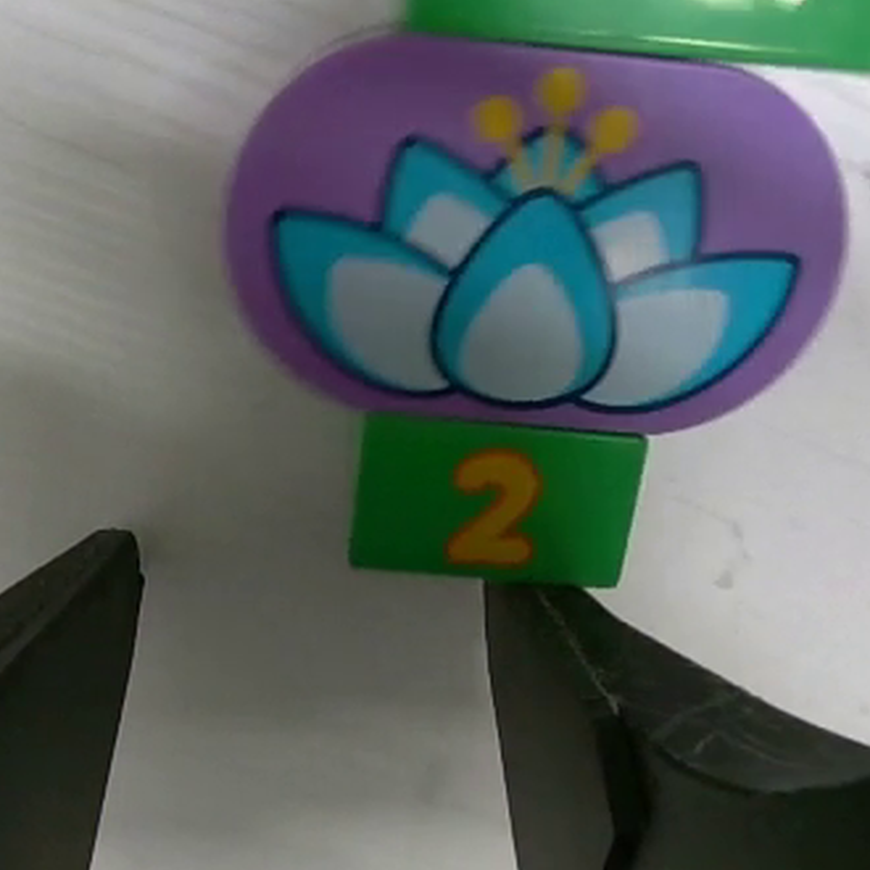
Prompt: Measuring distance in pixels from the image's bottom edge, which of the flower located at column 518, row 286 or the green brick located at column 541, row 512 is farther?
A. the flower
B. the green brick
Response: A

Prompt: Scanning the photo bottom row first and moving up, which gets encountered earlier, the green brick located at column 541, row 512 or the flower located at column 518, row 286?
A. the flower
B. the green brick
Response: B

